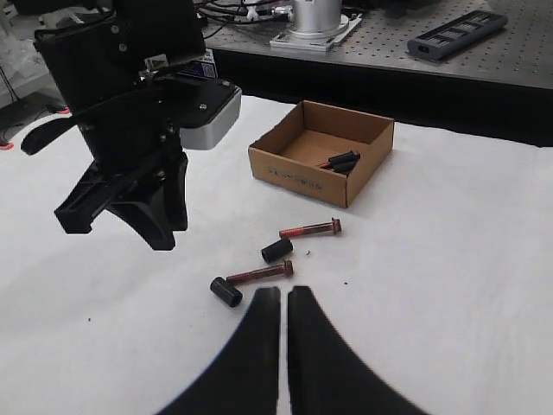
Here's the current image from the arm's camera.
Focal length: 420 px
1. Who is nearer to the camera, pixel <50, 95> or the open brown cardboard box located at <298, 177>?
The open brown cardboard box located at <298, 177>
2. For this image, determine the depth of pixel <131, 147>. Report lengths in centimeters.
Approximately 29.2 centimeters
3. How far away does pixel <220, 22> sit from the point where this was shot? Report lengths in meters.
Approximately 0.958 meters
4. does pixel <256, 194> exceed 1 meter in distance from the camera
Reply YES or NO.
NO
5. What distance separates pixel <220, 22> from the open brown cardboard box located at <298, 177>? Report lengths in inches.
Approximately 22.4 inches
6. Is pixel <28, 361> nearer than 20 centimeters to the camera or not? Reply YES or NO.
NO
